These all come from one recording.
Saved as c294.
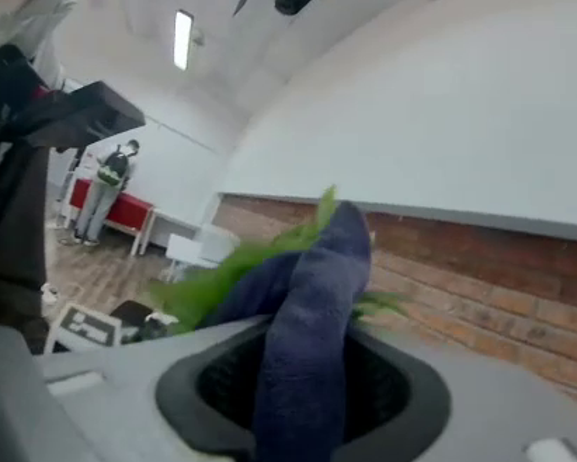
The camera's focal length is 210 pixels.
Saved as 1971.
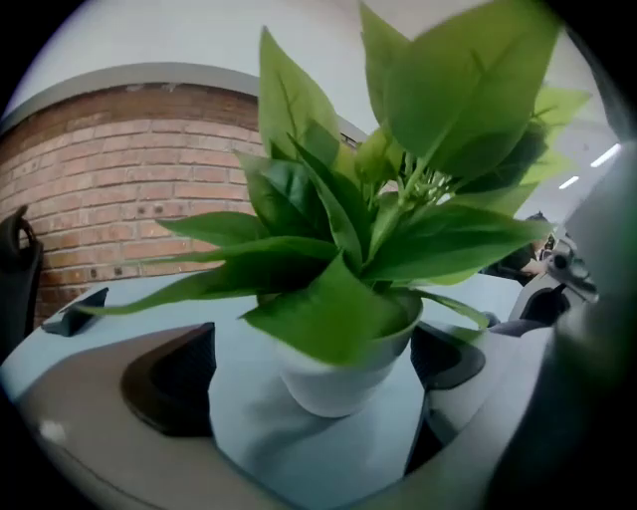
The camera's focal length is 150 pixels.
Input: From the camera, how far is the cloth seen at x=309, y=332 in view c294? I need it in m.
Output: 0.087 metres
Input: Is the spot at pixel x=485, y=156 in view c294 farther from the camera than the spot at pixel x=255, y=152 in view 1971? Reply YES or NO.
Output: NO
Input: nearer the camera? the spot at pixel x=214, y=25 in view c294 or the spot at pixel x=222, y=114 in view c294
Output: the spot at pixel x=214, y=25 in view c294
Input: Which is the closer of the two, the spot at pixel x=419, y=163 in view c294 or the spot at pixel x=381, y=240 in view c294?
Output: the spot at pixel x=419, y=163 in view c294
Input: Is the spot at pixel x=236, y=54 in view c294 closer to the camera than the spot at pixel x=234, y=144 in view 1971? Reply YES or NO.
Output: NO
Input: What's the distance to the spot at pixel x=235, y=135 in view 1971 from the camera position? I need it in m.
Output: 0.425 metres
